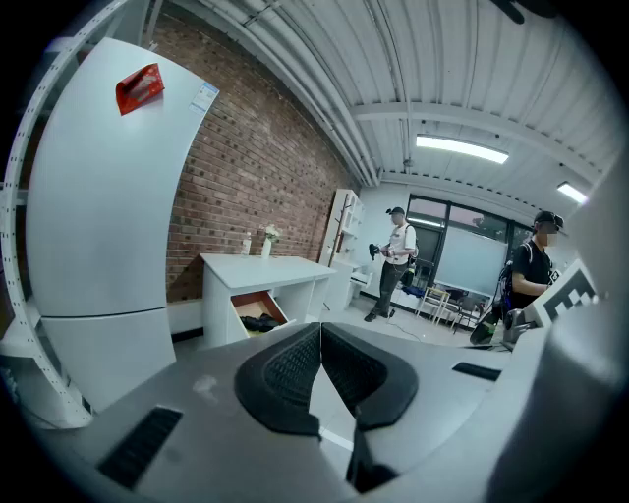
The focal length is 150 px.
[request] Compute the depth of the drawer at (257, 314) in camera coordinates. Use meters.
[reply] 0.87 meters
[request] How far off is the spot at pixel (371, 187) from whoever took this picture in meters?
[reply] 3.22 meters
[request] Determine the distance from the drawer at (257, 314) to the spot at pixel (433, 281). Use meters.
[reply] 3.48 meters
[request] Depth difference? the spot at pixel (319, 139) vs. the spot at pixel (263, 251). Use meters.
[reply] 0.38 meters
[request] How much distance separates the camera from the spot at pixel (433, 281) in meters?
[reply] 2.75 meters
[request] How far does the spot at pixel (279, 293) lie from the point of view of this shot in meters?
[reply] 1.61 meters
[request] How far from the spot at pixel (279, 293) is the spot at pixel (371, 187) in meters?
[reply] 3.07 meters
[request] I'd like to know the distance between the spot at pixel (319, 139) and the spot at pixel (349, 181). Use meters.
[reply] 1.20 meters
